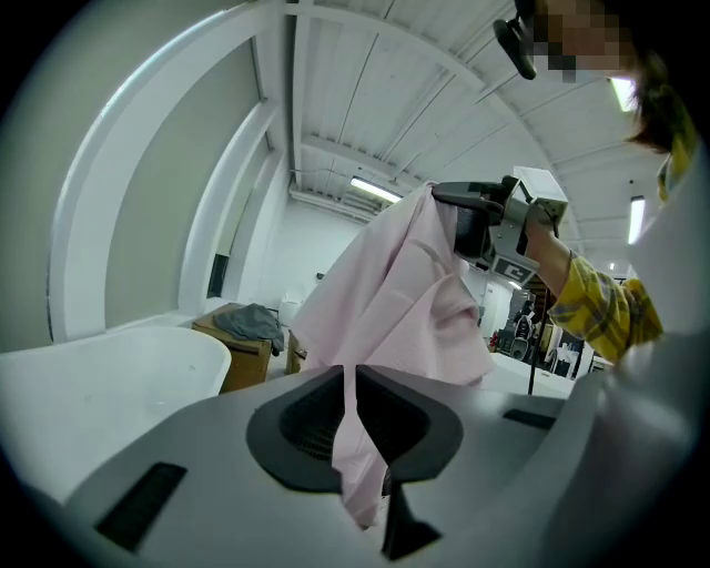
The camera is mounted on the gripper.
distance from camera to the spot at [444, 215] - 0.23m
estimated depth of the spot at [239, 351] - 0.78m
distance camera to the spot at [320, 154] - 2.19m
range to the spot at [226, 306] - 1.15m
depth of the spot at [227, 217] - 1.52m
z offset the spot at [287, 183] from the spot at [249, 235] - 0.85m
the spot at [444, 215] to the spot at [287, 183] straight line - 3.30m
